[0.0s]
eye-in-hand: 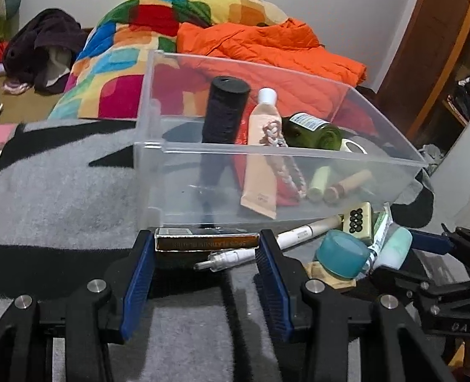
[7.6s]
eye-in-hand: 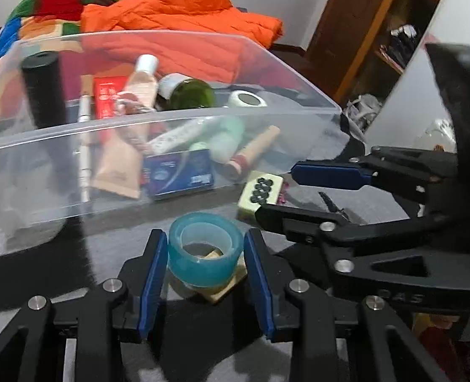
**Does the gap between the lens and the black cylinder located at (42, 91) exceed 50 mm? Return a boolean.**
True

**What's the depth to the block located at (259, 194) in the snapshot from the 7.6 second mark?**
181 mm.

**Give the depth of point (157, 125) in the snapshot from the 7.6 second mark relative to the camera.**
121 mm.

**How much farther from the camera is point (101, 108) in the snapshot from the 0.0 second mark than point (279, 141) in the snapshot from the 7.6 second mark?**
185 mm.

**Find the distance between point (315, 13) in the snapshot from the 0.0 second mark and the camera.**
1541 mm.

